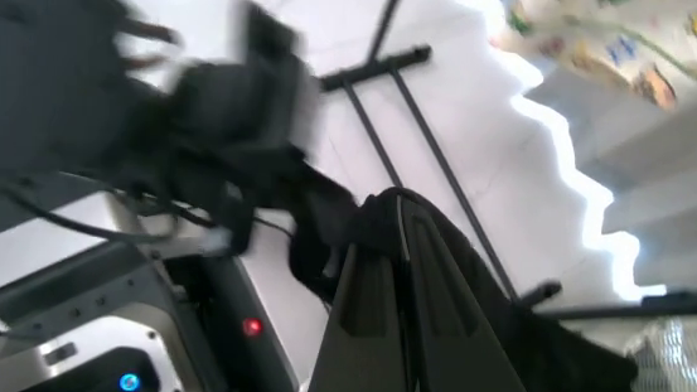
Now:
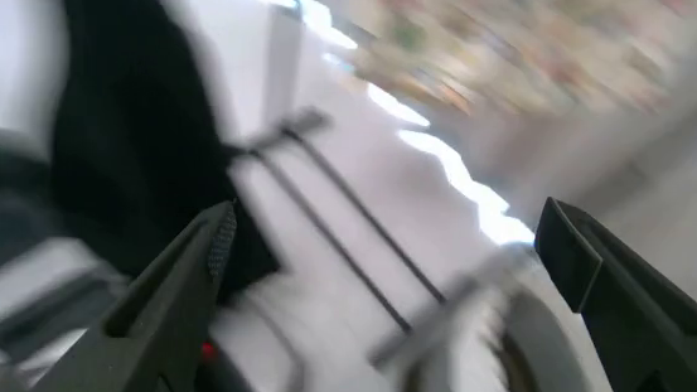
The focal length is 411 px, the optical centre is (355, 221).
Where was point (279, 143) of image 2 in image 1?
[372, 78]
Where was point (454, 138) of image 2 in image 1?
[581, 116]
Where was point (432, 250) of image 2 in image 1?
[518, 243]
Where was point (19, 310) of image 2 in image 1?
[33, 273]
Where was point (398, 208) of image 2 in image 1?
[491, 185]
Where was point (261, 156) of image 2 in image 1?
[347, 90]
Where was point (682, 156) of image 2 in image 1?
out of view
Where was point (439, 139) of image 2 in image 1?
[559, 109]
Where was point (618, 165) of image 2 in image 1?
out of view
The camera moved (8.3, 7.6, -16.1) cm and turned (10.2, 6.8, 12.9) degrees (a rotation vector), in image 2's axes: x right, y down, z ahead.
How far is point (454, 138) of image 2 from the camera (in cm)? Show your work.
In image 1: (581, 116)
Lens distortion: small
Corrected for the turn = (581, 116) rotated by (-10.2, -6.8, -12.9) degrees = (496, 156)
Parallax in x = 496 - 454 = 42 px
Pixels from centre = 496 - 355 = 141 px
Depth = (focal length * move right - pixels from centre * move ahead) / parallax = (411 * 8.3 - 141 * (-16.1)) / 42 = (3411.3 - (-2270.1)) / 42 = 5681.4 / 42 = 135.3 cm
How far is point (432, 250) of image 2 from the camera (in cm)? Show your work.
In image 1: (518, 243)
Lens distortion: small
Corrected for the turn = (518, 243) rotated by (-10.2, -6.8, -12.9) degrees = (475, 284)
Parallax in x = 475 - 432 = 43 px
Pixels from centre = 475 - 355 = 120 px
Depth = (focal length * move right - pixels from centre * move ahead) / parallax = (411 * 8.3 - 120 * (-16.1)) / 43 = (3411.3 - (-1932)) / 43 = 5343.3 / 43 = 124.3 cm
